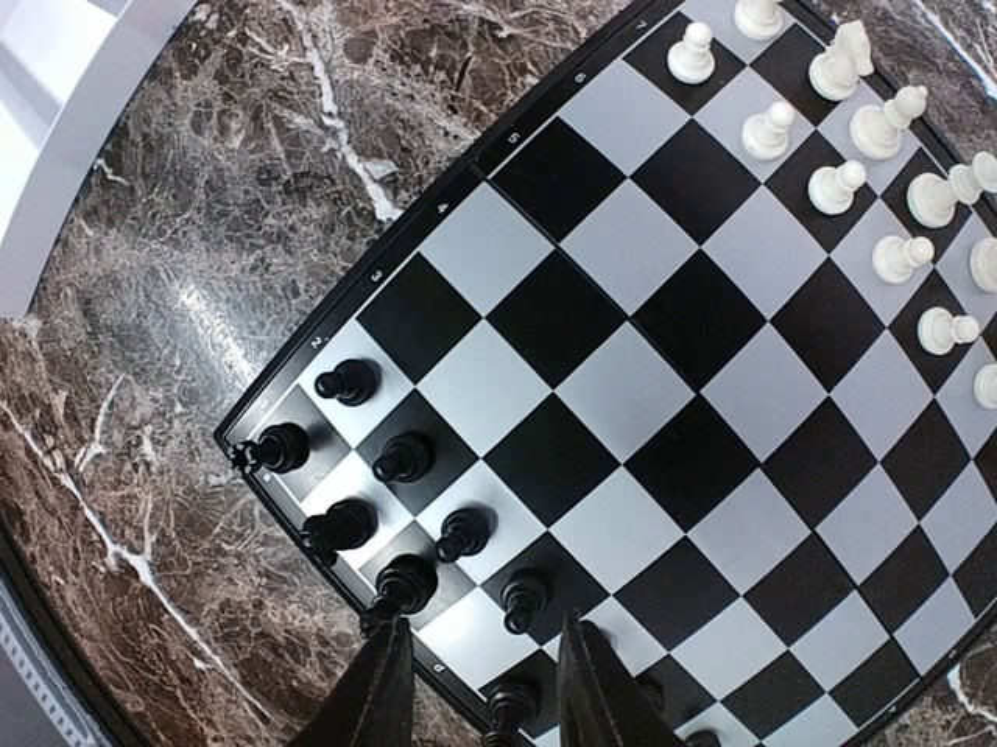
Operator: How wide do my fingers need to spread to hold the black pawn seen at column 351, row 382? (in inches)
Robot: 0.6 inches.
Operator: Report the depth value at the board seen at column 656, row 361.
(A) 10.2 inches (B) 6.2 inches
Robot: (B)
